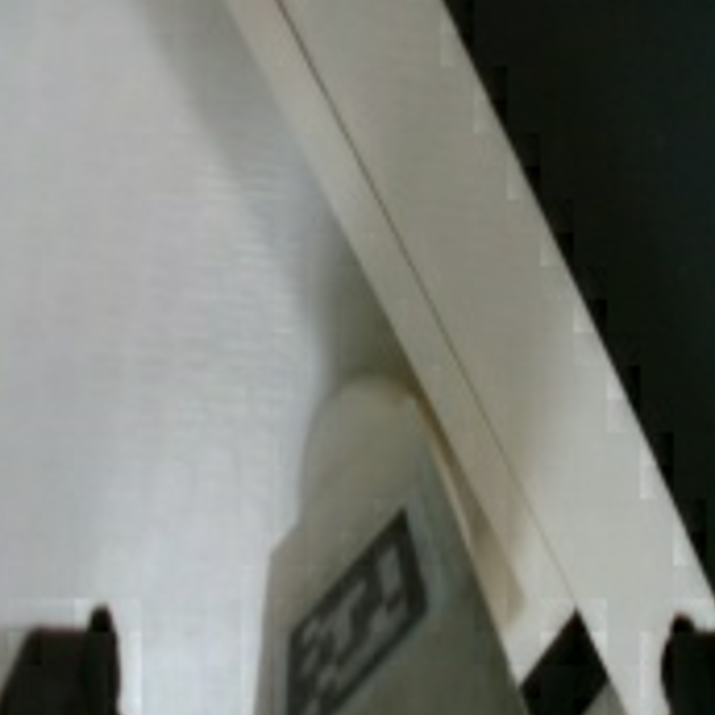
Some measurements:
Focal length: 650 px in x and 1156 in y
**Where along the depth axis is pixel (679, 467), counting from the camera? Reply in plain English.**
15.2 cm, roughly.

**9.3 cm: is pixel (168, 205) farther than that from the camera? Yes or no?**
yes

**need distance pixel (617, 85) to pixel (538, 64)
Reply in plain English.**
Roughly 1.7 cm in a straight line.

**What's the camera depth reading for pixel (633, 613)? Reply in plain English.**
Looks like 12.5 cm.

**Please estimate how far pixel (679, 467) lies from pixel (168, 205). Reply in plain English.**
Somewhere around 11.9 cm.

